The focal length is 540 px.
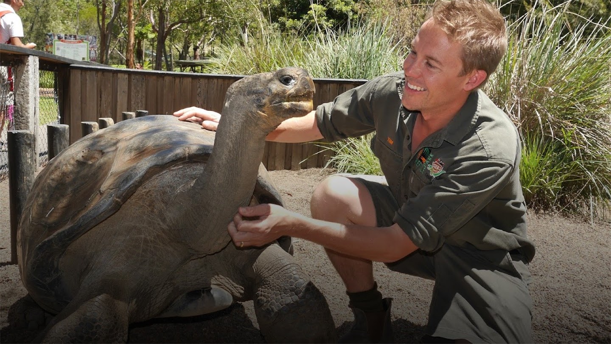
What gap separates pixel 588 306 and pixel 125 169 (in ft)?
8.43

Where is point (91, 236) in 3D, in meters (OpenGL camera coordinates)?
(-0.86, -0.26, -2.18)

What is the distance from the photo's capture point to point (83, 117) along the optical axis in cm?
625

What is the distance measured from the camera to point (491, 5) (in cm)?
222

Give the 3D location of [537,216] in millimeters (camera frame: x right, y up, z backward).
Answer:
(2002, -383, -4652)

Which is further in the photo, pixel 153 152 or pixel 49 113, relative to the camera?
pixel 49 113

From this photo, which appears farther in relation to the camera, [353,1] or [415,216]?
[353,1]

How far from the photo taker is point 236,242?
191 cm

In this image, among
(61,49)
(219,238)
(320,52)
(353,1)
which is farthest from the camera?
(353,1)

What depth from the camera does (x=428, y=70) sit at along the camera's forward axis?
2045 mm

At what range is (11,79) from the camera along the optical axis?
5.23 meters

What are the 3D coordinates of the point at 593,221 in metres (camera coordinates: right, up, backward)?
(2.48, -0.43, -4.64)

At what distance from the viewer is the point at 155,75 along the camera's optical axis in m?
6.26

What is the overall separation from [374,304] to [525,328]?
67cm

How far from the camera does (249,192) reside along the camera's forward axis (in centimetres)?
183

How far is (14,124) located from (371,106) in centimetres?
436

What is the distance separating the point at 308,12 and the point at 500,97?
10.2 metres

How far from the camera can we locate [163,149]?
2.14m

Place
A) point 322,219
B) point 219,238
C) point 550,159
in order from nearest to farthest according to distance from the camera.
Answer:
point 219,238
point 322,219
point 550,159

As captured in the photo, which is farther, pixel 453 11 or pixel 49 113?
pixel 49 113

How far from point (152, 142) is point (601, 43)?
4.74 metres

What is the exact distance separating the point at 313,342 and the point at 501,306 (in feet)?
2.39

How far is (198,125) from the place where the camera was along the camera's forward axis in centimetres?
271
